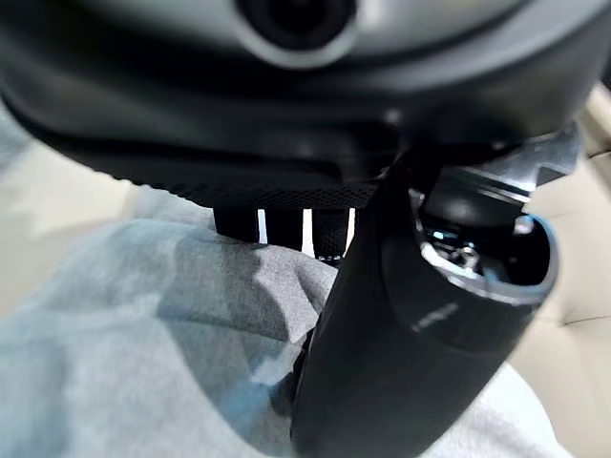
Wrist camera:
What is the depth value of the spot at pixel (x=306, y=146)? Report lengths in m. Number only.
0.058

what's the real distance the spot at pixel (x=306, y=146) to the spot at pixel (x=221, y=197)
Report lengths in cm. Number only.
4.0

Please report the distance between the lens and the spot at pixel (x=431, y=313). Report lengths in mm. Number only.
55

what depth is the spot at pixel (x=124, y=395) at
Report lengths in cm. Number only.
9.5

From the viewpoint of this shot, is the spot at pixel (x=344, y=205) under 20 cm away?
yes

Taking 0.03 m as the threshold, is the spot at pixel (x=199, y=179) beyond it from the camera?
yes

